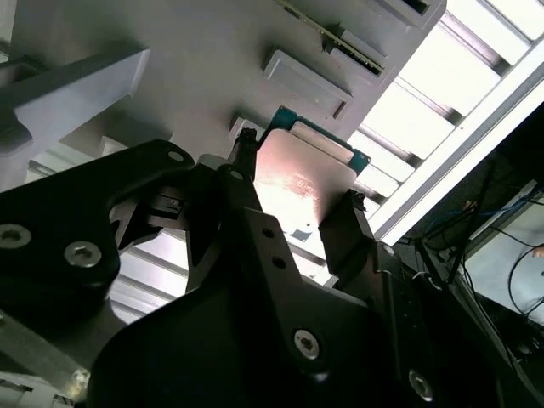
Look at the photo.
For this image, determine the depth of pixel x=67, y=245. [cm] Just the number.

6.4

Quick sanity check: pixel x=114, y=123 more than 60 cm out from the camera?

No

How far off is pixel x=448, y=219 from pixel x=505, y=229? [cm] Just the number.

17.7

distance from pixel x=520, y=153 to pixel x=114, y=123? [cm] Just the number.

117.2

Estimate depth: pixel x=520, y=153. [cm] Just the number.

101.4

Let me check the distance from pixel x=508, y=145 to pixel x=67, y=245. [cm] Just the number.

129.1

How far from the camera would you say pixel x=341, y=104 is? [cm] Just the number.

21.4

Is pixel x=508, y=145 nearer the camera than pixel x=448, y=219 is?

Yes

